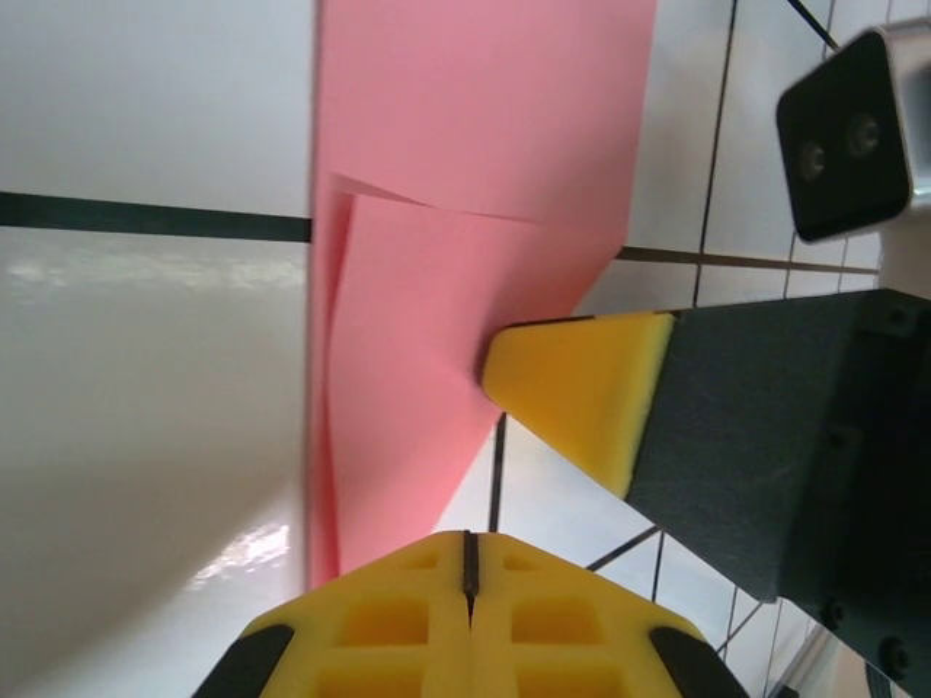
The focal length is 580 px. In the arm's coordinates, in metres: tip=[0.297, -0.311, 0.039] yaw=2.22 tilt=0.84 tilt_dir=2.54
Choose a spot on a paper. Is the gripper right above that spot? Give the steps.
Paper: at (437, 220)
Going straight down, the gripper lands at: (363, 503)
Error right in the image ≈ 0.020 m
Error up in the image ≈ 0.054 m
Image right, in the arm's axes = (cos(yaw), sin(yaw)) = (cos(2.22), sin(2.22)) = (-0.605, 0.797)
Image up, in the arm's axes = (-sin(yaw), cos(yaw)) = (-0.797, -0.605)
Move = error right × image right + error up × image up = 0.020 × (-0.605, 0.797) + 0.054 × (-0.797, -0.605) = (-0.055, -0.017) m
Goal = tip + move = (0.297, -0.311) + (-0.055, -0.017) = (0.242, -0.328) m
Length of the move = √((-0.055)² + (-0.017)²) = 0.058 m
Lined up (within 0.02 m)? 0.058 ≥ 0.02, so no
